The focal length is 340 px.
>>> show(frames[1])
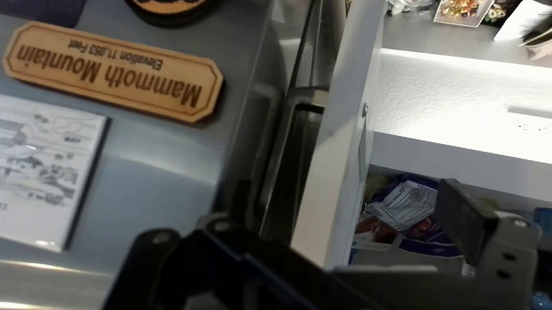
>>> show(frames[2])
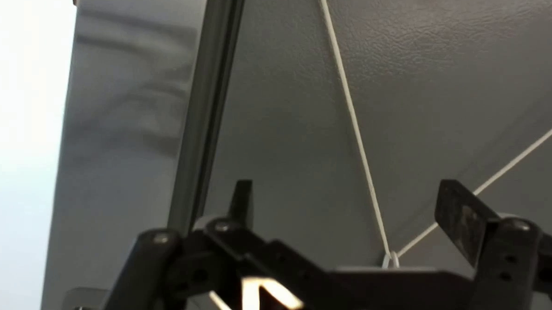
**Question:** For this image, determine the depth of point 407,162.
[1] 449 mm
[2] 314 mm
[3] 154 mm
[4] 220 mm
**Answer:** [4]

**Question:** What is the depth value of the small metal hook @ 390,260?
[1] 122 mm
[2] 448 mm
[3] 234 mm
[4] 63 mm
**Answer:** [3]

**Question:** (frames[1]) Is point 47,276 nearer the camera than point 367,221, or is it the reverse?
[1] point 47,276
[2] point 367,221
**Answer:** [1]

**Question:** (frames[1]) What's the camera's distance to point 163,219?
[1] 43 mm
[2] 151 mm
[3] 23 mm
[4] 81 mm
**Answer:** [2]

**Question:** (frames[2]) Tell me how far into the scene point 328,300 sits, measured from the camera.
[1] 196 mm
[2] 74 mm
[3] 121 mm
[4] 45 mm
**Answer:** [2]

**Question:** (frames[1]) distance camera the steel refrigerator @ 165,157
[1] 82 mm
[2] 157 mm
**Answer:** [2]

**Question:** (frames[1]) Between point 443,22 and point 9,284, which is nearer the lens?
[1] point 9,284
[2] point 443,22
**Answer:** [1]

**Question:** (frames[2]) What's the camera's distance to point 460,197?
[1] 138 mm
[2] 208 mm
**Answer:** [1]

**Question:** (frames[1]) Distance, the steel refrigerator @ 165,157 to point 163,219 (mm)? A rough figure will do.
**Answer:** 28 mm.

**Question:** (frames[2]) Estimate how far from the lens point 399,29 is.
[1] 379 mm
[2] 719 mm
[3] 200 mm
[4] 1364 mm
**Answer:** [3]

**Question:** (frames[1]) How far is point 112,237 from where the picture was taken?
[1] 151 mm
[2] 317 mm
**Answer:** [1]

